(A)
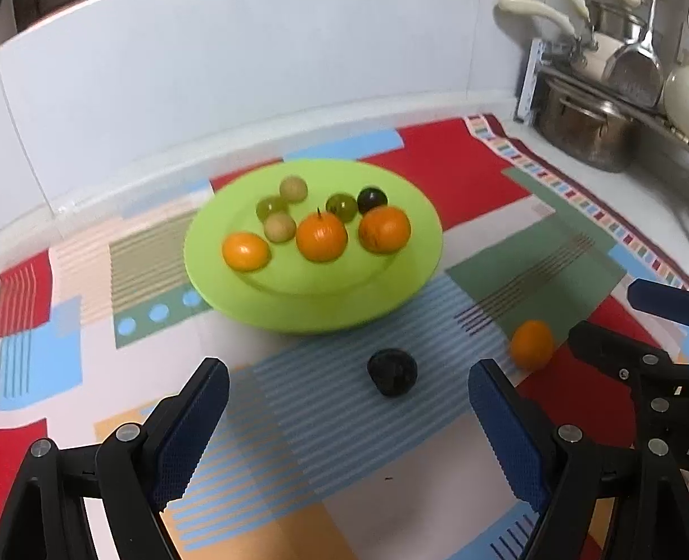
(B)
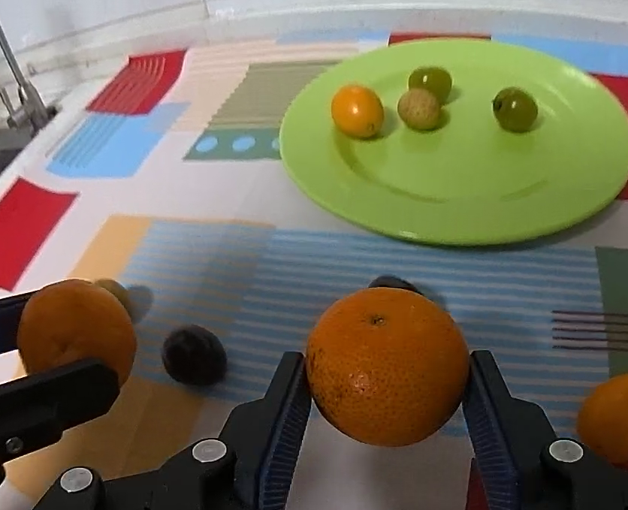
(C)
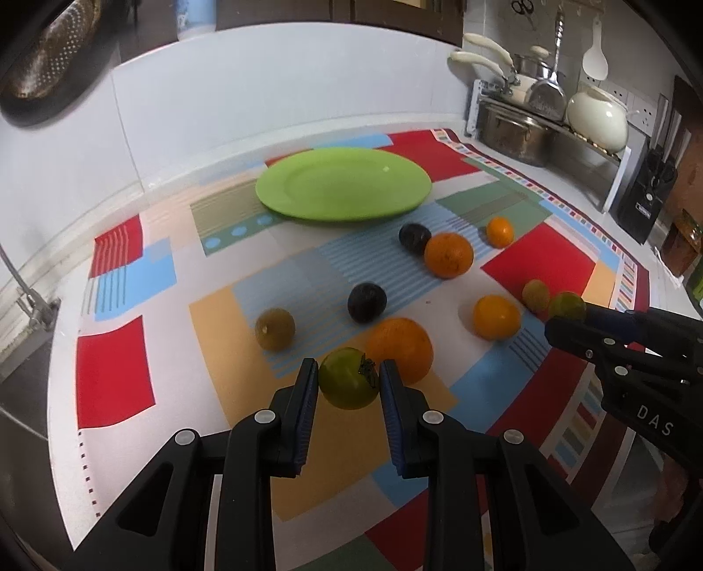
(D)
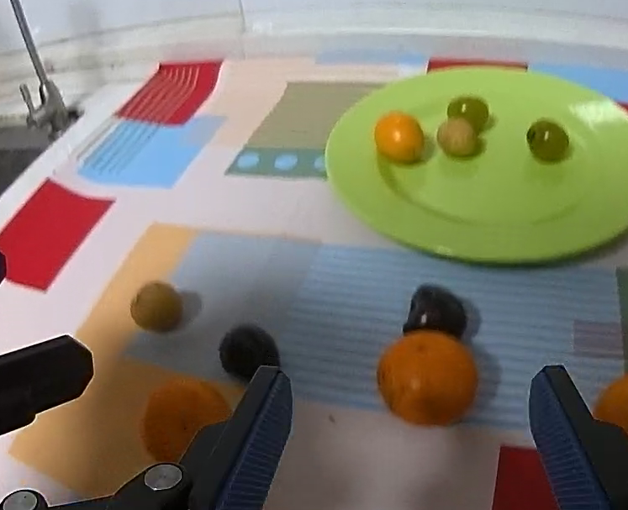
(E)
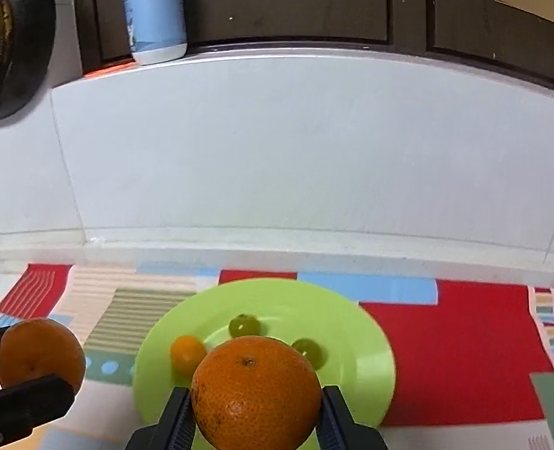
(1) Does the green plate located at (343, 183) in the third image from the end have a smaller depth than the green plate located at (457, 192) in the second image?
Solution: no
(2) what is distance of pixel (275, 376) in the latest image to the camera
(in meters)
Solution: roughly 0.092 meters
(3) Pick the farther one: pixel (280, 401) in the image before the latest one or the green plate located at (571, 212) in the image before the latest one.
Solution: the green plate located at (571, 212) in the image before the latest one
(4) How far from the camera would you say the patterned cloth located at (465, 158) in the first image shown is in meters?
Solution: roughly 0.399 meters
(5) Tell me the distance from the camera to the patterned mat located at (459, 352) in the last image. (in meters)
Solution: roughly 0.302 meters
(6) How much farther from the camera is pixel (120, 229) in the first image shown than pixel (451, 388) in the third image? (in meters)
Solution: 0.144 meters
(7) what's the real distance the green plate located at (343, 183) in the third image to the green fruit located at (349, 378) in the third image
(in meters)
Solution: roughly 0.276 meters
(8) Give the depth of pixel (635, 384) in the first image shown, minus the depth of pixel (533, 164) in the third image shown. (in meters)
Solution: -0.370 meters
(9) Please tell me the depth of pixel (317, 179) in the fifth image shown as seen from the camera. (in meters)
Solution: roughly 0.367 meters
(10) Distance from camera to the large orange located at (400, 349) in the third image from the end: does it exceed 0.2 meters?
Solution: no
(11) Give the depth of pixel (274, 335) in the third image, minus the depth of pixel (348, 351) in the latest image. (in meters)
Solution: -0.136 meters
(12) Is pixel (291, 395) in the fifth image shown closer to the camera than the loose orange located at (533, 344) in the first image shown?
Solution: yes
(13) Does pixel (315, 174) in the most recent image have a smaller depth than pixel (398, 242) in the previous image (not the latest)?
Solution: no
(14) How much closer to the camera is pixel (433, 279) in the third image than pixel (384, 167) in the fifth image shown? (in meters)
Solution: 0.135 meters
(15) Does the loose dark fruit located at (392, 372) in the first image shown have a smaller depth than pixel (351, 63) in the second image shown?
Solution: yes
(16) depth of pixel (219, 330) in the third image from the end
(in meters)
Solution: roughly 0.184 meters
